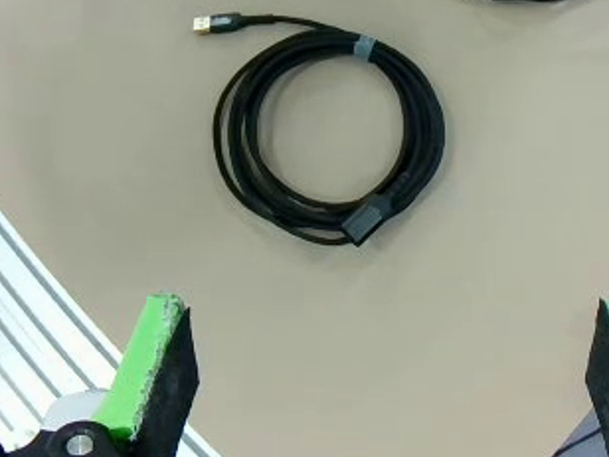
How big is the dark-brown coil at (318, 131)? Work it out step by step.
Real size ≈ 15.5 cm
Edges: (214, 127), (443, 136)
Size in the image = sqrt((443 - 214)^2 + (136 - 127)^2) = 229 px
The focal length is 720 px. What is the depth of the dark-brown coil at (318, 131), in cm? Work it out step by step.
Depth = focal length * real size / size in the image = 720 * 15.5 / 229 = 48.7 cm
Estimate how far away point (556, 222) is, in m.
0.453
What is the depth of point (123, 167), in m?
0.472
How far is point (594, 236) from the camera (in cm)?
45.0
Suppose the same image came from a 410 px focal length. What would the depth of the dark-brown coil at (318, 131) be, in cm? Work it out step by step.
Depth = focal length * real size / size in the image = 410 * 15.5 / 229 = 27.8 cm
